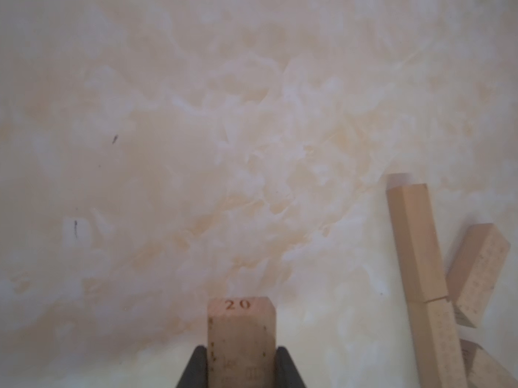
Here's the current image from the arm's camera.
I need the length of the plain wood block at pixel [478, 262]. approximately 7.8 centimetres
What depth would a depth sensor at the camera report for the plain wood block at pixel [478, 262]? approximately 18.4 centimetres
